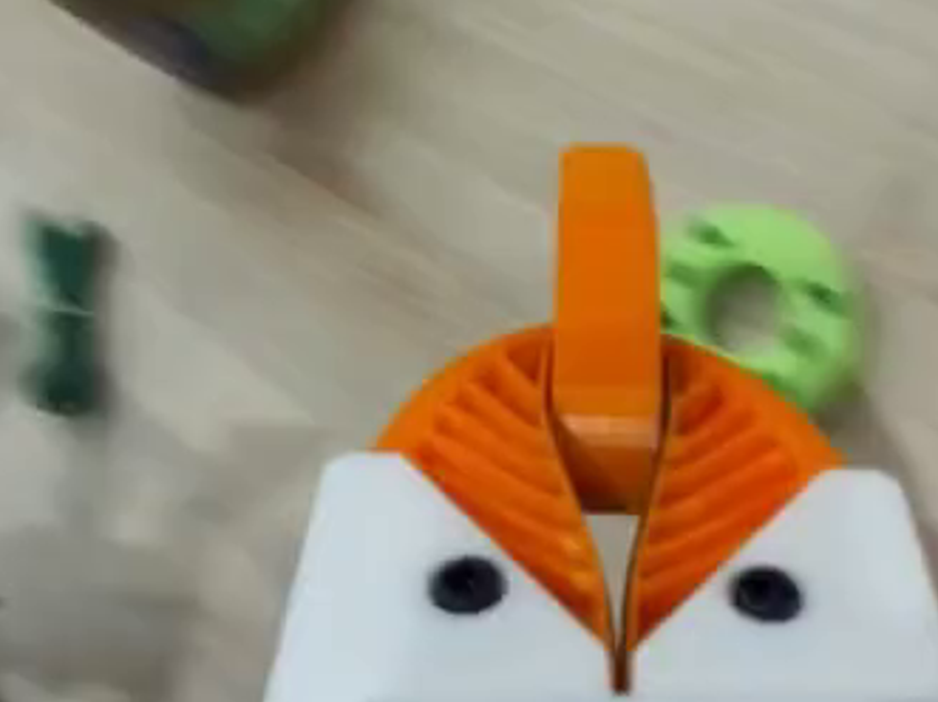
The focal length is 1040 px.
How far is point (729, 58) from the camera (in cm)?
46.6
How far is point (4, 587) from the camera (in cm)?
50.7
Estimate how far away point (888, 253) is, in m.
0.415
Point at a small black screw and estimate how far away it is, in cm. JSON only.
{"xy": [471, 578], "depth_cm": 16.9}
